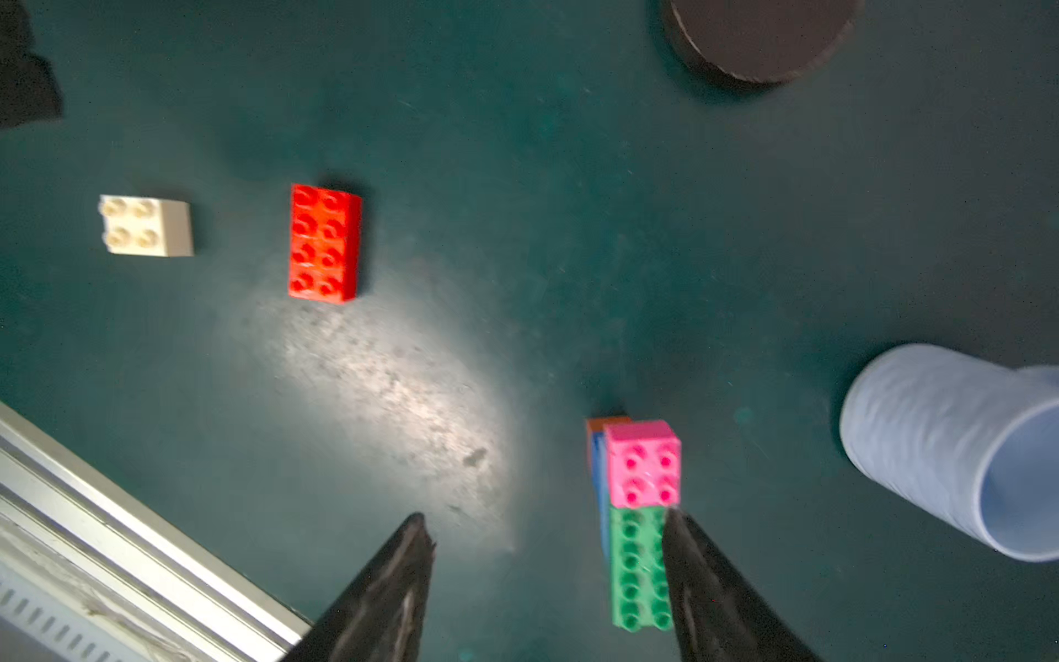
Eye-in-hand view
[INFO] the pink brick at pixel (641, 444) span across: 3.5 cm
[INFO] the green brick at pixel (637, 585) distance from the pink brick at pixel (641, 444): 6.5 cm
